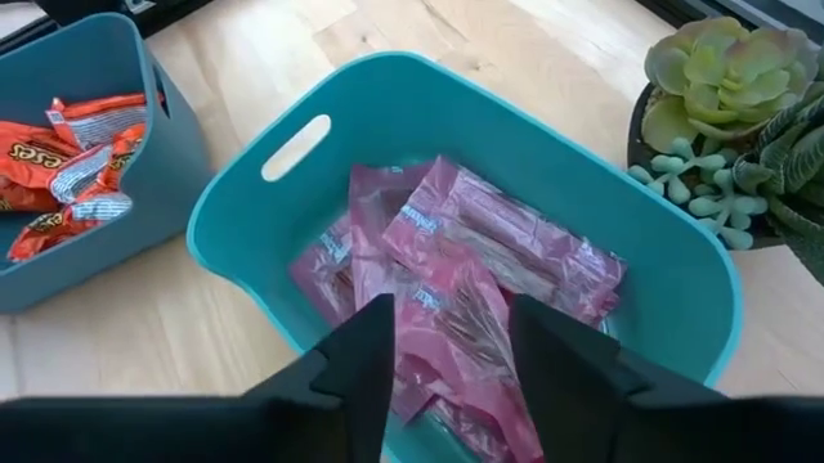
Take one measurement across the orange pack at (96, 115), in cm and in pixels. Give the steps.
Physical size ≈ 3.2 cm
Endpoints: (96, 99), (98, 144)
Size in the image = √((98 - 96)² + (144 - 99)²) = 45 px
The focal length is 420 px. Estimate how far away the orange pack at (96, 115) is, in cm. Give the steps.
Depth = focal length × physical size / size in the image = 420 × 3.2 / 45 = 29.9 cm
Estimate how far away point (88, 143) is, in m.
0.305
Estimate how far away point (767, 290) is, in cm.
21.2
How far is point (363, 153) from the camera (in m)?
0.253
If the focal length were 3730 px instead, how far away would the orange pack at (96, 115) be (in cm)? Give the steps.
Depth = focal length × physical size / size in the image = 3730 × 3.2 / 45 = 265.2 cm
